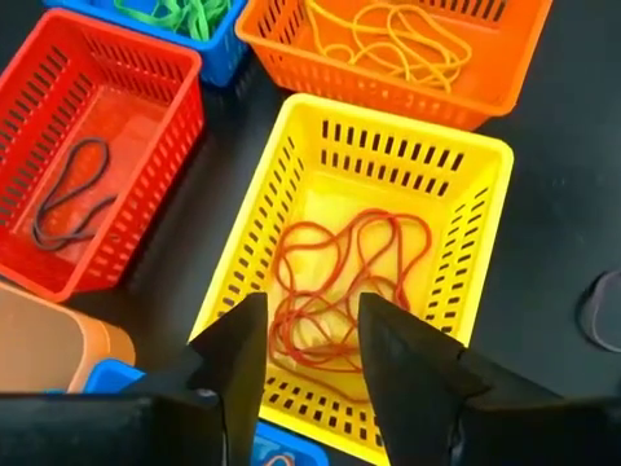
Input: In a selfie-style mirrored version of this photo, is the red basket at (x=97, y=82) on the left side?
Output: no
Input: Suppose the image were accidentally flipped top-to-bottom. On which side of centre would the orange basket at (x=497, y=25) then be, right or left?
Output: right
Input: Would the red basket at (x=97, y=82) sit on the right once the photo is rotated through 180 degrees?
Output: yes
